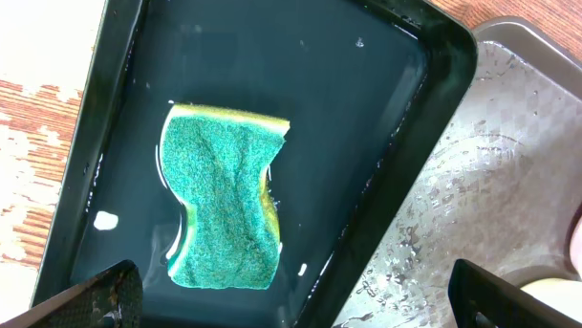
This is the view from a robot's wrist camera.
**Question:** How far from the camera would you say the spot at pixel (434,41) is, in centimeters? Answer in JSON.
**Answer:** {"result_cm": 18.7}

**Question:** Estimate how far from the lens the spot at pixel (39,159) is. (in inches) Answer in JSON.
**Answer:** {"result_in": 7.0}

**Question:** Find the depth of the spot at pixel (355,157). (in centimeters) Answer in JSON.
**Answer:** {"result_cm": 22.0}

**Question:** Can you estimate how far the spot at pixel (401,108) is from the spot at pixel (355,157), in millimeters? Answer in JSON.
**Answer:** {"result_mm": 46}

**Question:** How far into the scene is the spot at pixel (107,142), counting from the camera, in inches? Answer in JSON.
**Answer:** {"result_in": 7.1}

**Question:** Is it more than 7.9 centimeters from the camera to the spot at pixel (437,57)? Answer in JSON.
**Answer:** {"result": true}

